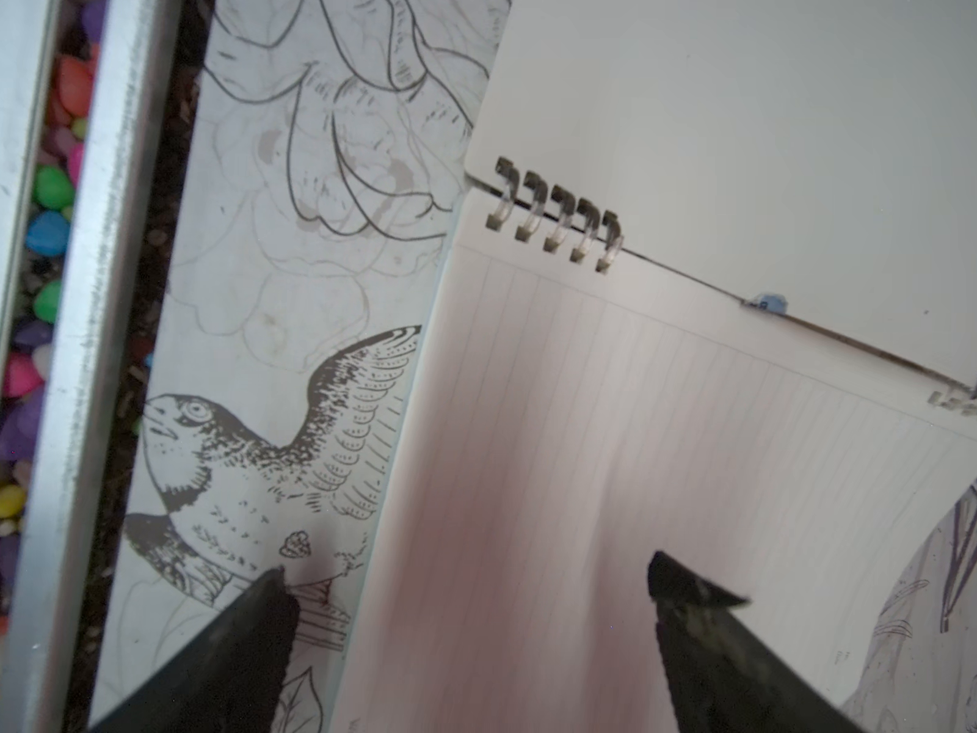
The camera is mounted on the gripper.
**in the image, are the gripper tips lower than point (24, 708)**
No.

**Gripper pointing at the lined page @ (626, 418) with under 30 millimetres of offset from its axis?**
No.

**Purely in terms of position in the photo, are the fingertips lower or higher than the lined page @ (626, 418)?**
Lower.

